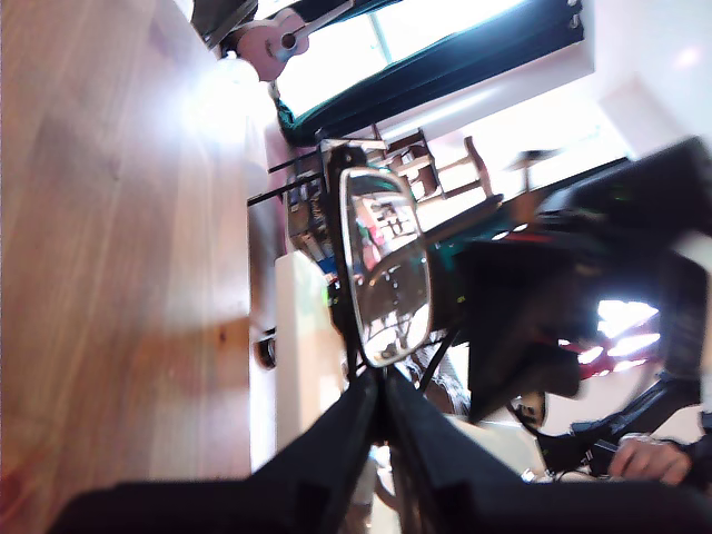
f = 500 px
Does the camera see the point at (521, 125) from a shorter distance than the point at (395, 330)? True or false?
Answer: false
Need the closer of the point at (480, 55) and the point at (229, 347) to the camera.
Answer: The point at (229, 347) is closest.
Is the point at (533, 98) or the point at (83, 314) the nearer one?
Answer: Going with the point at (83, 314).
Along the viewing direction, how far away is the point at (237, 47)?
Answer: The depth is 291cm.
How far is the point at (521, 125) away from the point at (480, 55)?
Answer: Roughly 61cm in a straight line.
